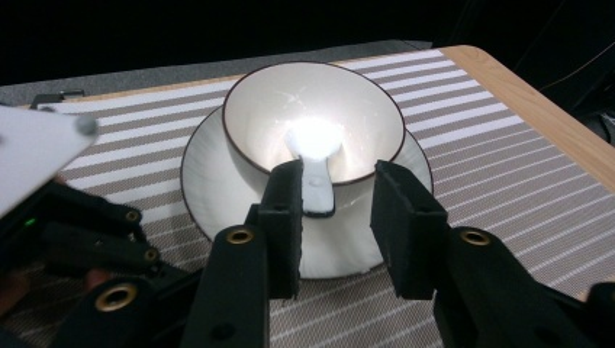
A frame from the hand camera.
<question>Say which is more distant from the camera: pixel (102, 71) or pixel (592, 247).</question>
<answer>Pixel (102, 71).</answer>
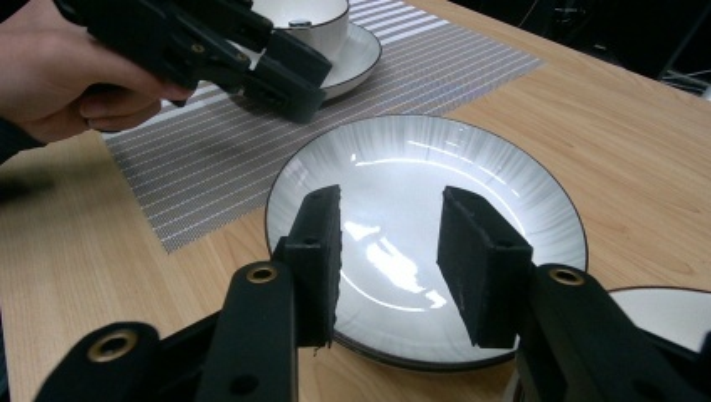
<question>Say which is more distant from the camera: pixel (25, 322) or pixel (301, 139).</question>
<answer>Pixel (301, 139).</answer>
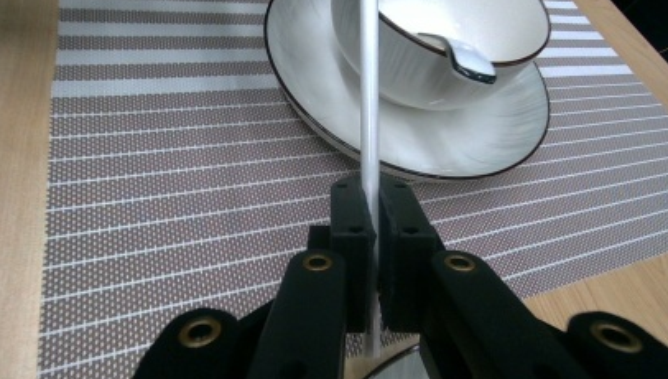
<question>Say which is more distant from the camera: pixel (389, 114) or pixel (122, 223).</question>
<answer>Pixel (389, 114).</answer>
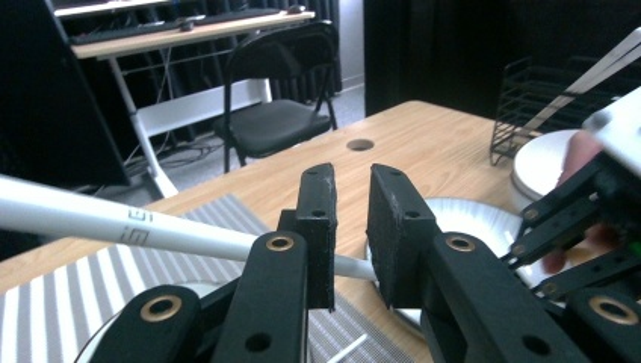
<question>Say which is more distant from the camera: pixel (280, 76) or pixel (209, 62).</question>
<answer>Pixel (209, 62).</answer>
